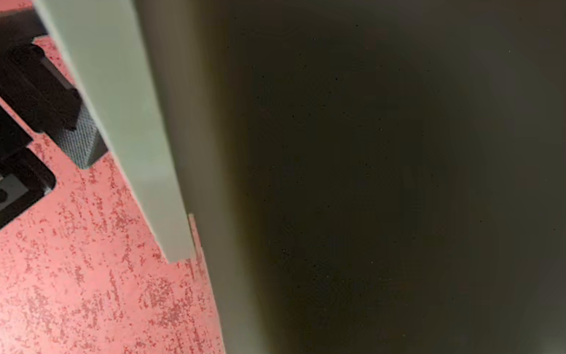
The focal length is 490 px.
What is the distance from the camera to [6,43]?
21.8 cm

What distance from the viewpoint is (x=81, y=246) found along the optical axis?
71.1 centimetres

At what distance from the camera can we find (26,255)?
70.1 cm

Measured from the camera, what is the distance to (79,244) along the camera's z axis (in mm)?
710

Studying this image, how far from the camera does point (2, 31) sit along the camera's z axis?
216 millimetres

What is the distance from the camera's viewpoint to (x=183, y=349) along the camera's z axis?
0.761 meters

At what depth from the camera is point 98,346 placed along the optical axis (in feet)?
2.416

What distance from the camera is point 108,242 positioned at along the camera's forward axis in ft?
2.350
